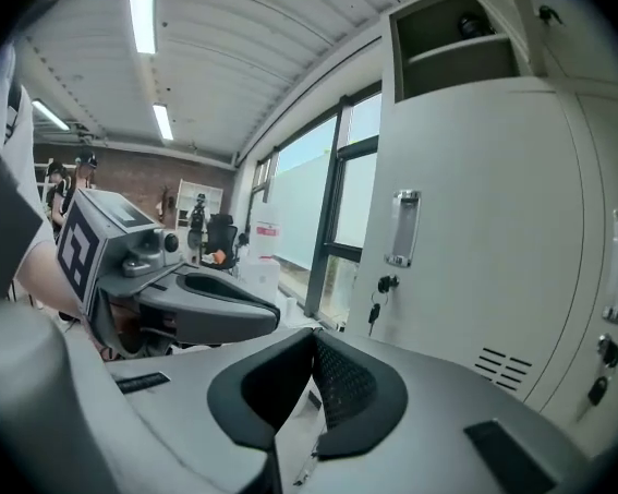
Give the 3D distance separating the spot at [443, 347] and the spot at [210, 298]. [metres] Format: JSON
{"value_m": 0.25}
Do you think the spot at [208, 191] or the spot at [292, 141] is closer to the camera? Format: JSON
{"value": "spot at [292, 141]"}
distance from camera to the spot at [176, 166] in metres? Format: JSON
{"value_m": 2.93}
What's the distance to the spot at [193, 136] from the camera position in metres? Format: JSON
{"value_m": 2.62}
